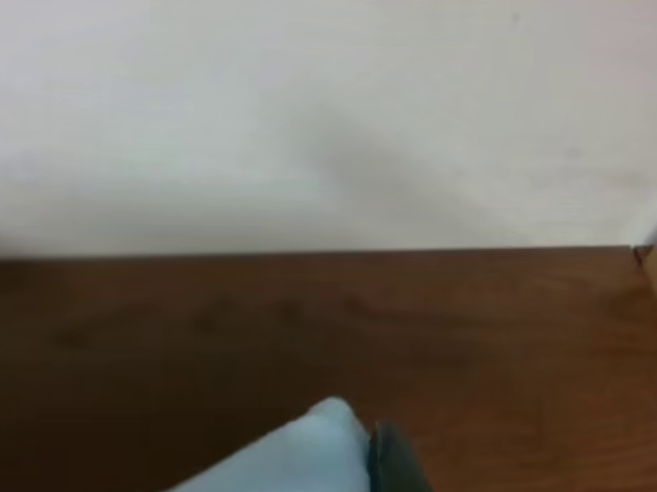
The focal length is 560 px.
- Let me know the depth of point [42, 186].
- The picture puts point [42, 186] at a depth of 0.561 m.
- For point [314, 259] and point [592, 138], which is farther from the camera?
- Of point [314, 259] and point [592, 138], the more distant from the viewpoint is point [314, 259].
- What's the distance to point [565, 96] from the camera position?
- The camera sees point [565, 96] at a depth of 0.516 m.
- Tell me the distance from the viewpoint to point [76, 486].
- Relative to the camera, point [76, 486] sits at a depth of 0.500 m.
